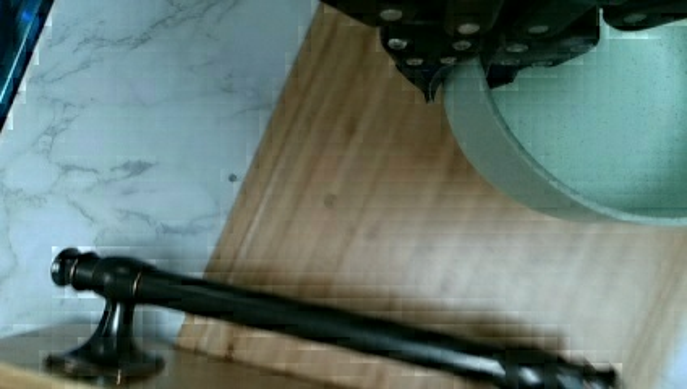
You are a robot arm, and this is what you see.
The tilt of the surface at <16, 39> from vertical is 86 deg.
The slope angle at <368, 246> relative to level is 2 deg.
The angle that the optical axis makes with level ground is 79 deg.
